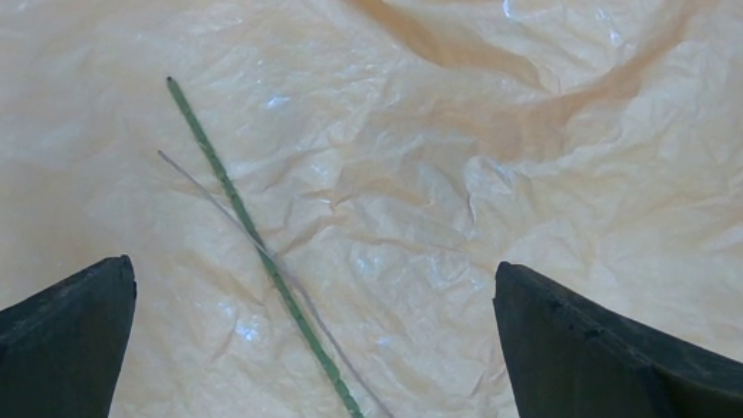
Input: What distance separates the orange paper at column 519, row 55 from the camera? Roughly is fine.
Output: 34 cm
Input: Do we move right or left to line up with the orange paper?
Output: right
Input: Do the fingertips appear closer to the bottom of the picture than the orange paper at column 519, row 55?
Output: yes
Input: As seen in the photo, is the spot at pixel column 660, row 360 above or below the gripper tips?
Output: below
